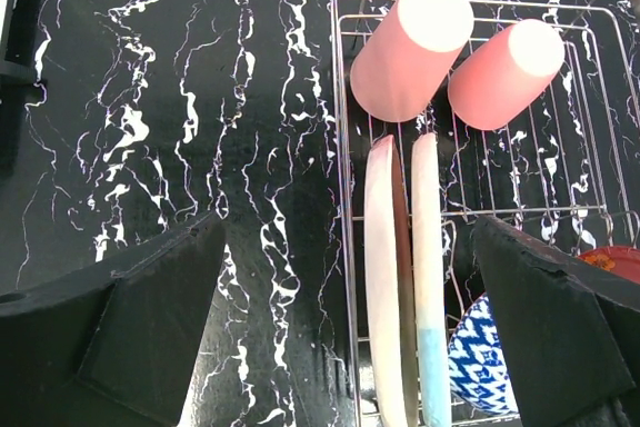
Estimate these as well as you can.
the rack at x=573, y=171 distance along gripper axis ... 9.2 inches
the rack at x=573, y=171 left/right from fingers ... Right 9.7 inches
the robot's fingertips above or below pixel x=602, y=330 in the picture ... Above
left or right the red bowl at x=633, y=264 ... Right
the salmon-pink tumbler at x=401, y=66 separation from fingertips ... 8.7 inches
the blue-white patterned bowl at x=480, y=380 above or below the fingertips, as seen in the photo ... Below
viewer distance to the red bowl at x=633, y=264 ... 14.4 inches
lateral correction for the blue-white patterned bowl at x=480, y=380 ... Right
